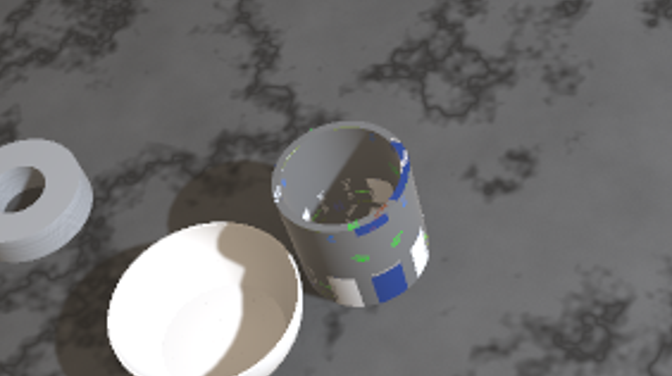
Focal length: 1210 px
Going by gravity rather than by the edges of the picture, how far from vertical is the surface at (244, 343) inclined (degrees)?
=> 90
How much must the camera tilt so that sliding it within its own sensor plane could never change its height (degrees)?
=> 40
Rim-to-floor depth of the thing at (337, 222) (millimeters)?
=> 61
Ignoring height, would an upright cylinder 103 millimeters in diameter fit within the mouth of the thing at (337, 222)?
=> Nope.
